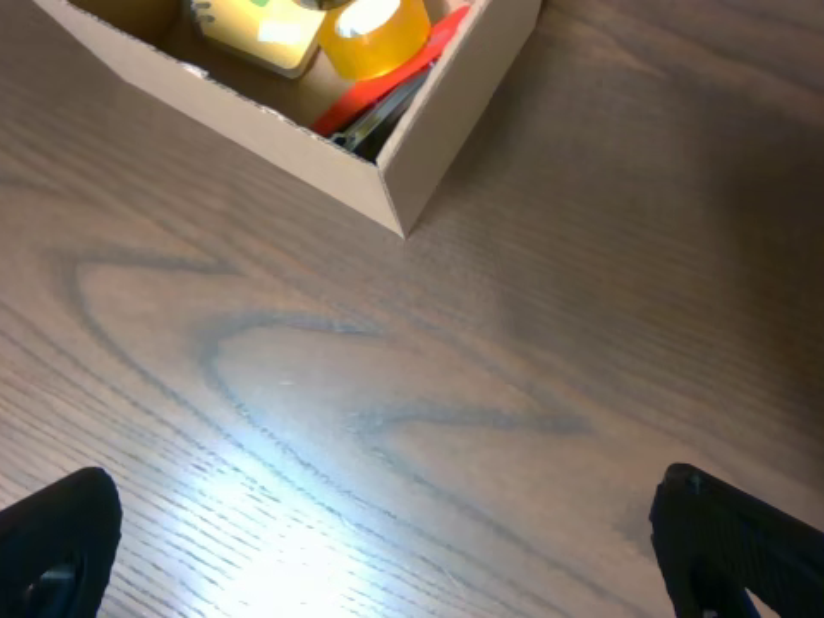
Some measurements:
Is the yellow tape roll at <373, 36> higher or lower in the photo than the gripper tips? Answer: The yellow tape roll at <373, 36> is higher in the photo.
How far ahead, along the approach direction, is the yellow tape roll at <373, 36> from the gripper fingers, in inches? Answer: Still 8 in.
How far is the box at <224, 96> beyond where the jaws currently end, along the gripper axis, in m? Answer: I'd say 0.15 m.
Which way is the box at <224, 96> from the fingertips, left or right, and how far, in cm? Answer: Maybe 6 cm left.
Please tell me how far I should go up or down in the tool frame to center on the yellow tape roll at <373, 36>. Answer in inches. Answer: It's 3 in up.
